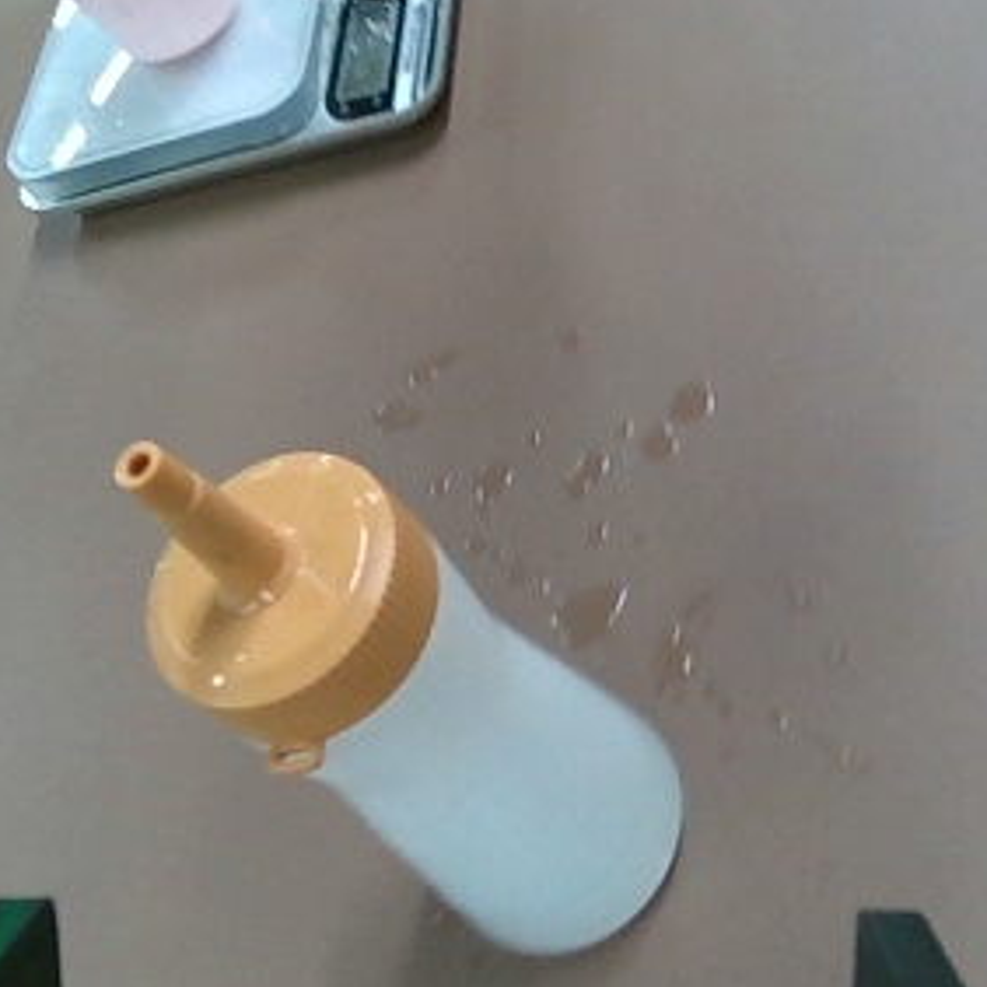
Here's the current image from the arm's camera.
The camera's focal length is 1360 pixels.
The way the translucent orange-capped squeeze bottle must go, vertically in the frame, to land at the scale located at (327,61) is up.
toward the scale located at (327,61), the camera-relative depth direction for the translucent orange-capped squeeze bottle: farther
